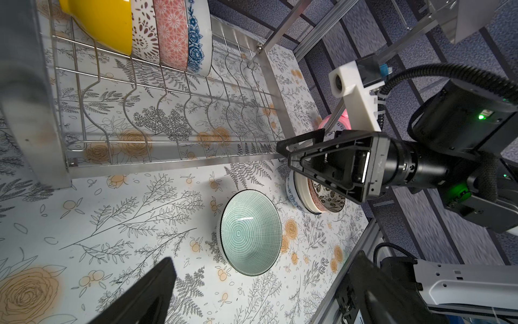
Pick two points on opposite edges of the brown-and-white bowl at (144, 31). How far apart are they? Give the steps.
True size: about 2.9 cm
Edge pixels: (132, 31), (157, 31)
Size in pixels = 157 - 132 = 25 px
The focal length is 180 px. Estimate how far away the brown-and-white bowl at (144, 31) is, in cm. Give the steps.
Distance from the camera = focal length * true size / size in pixels = 180 * 2.9 / 25 = 20.9 cm
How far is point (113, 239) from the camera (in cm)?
20.9
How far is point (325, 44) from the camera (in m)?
0.761
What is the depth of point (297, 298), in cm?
34.8
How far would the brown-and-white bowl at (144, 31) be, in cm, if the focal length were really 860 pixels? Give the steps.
Distance from the camera = focal length * true size / size in pixels = 860 * 2.9 / 25 = 99.8 cm
